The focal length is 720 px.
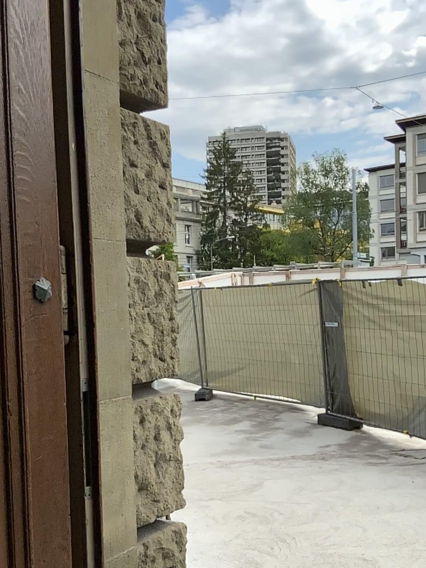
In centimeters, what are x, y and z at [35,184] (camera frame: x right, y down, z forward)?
(-43, -24, 179)

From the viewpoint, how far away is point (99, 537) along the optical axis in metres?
1.99

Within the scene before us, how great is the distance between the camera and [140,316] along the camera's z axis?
251 cm

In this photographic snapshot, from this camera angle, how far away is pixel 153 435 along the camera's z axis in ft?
8.58

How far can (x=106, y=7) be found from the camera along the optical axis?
7.88ft

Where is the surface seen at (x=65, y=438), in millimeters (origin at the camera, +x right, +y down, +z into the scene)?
(-379, 398, 1845)

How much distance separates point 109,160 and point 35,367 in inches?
34.1

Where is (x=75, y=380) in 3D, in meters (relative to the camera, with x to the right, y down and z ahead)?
(-0.37, 0.26, 1.94)

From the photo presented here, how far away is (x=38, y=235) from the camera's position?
5.87 ft

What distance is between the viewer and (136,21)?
266cm

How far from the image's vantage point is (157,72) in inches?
106

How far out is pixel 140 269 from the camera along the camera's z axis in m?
2.52

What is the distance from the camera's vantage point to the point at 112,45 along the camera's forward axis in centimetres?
244
